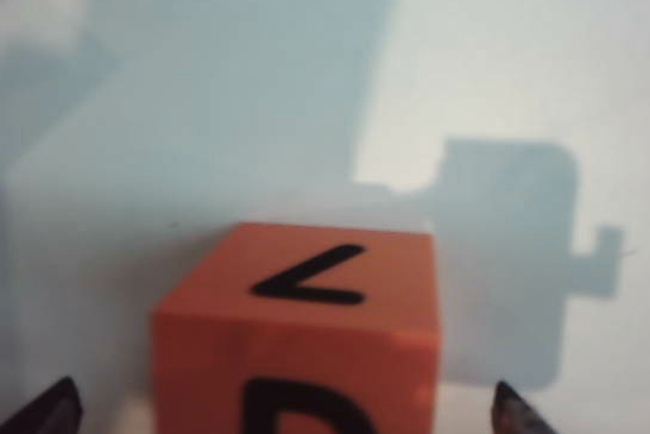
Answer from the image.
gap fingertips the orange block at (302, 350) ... 0.012 m.
